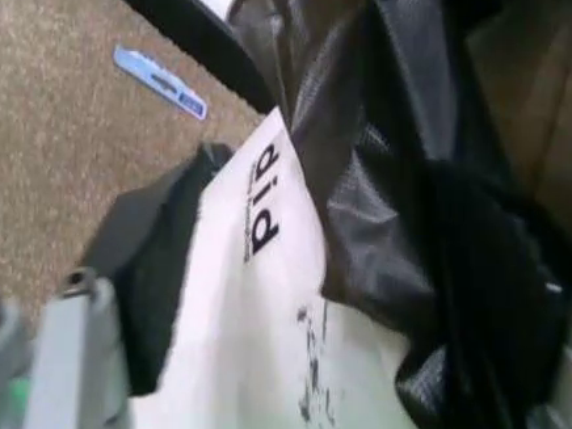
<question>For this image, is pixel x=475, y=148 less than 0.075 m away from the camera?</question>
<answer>No.</answer>
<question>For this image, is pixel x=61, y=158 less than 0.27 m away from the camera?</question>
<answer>No.</answer>
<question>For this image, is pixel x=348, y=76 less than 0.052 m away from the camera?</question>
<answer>No.</answer>
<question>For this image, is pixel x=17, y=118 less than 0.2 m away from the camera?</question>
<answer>No.</answer>
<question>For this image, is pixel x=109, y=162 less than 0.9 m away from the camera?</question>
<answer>Yes.</answer>
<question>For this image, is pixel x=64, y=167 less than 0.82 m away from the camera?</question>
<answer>Yes.</answer>
